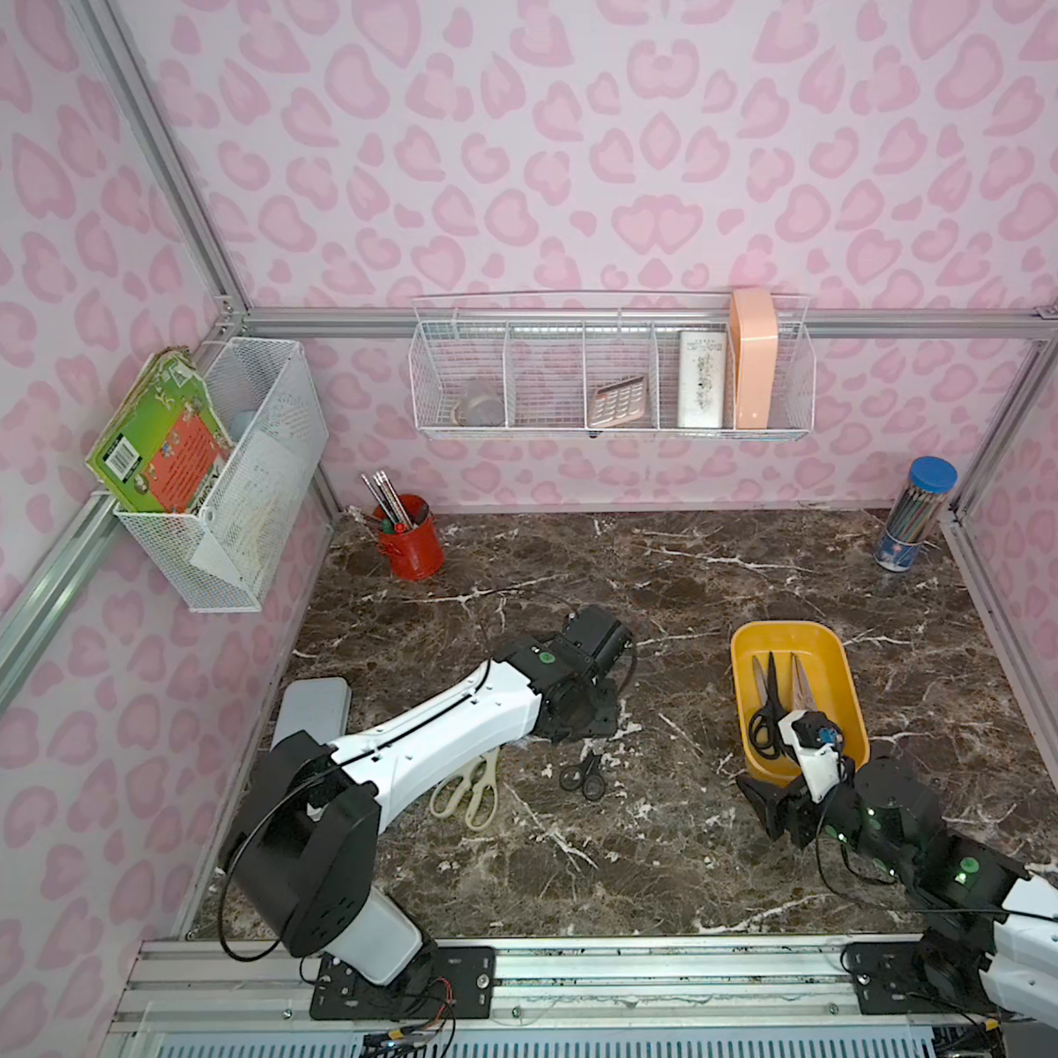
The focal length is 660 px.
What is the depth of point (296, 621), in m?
1.131
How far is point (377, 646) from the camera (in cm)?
105.3
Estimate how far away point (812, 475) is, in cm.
122.3
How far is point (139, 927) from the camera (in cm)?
78.2
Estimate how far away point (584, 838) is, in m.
0.856
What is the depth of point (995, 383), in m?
1.075
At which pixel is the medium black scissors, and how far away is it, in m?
(584, 777), 0.905 m
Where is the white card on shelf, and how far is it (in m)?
(701, 376), 0.944 m
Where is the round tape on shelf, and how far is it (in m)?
(476, 410), 0.952 m
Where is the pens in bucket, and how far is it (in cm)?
(396, 518), 110.2 cm
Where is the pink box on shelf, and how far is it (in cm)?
(753, 319), 82.9 cm
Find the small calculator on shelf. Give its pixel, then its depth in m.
(622, 401), 0.957 m
